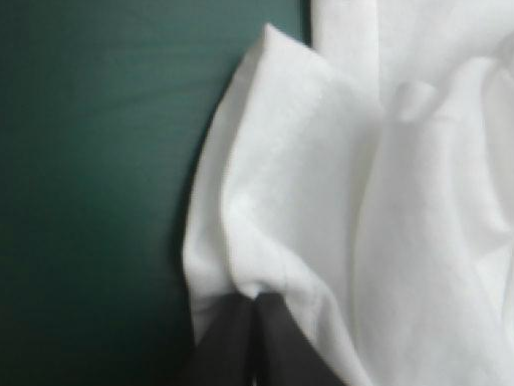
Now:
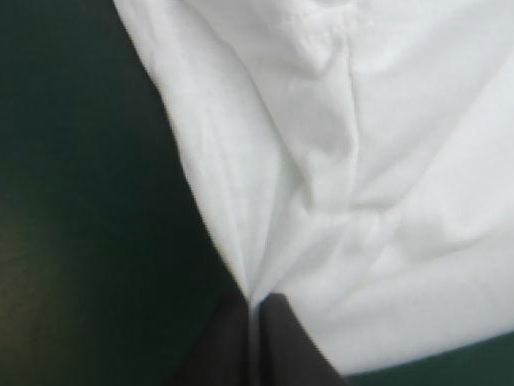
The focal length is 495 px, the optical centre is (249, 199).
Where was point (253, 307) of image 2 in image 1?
on the gripper
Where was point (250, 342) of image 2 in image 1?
on the gripper
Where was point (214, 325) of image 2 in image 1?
on the gripper
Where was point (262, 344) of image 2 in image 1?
on the gripper
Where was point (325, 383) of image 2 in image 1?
on the gripper
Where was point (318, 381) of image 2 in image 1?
on the gripper
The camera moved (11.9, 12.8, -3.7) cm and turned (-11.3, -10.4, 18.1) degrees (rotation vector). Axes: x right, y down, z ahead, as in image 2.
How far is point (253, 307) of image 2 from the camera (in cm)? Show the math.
Match in image 1: it moves with the camera, so can't triangulate
Depth by eye ≈ 11.0 cm
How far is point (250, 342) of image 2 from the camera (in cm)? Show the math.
Match in image 1: it moves with the camera, so can't triangulate
Depth by eye ≈ 10.8 cm
